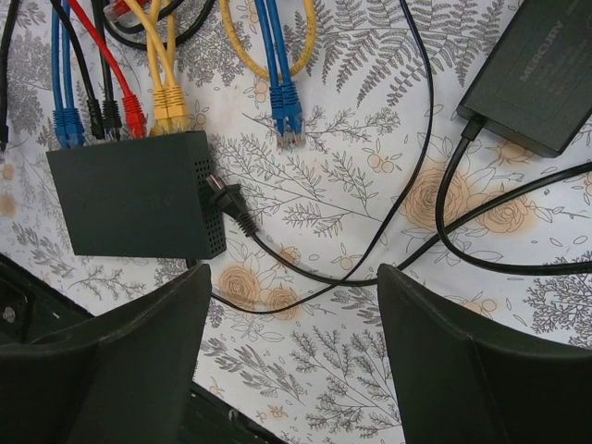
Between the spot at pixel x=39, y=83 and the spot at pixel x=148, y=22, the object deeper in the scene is the spot at pixel x=39, y=83.
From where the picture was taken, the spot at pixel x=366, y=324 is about 0.268 metres away.
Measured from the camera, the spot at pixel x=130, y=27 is 0.322 metres away.
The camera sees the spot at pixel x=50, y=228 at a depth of 0.394 metres.
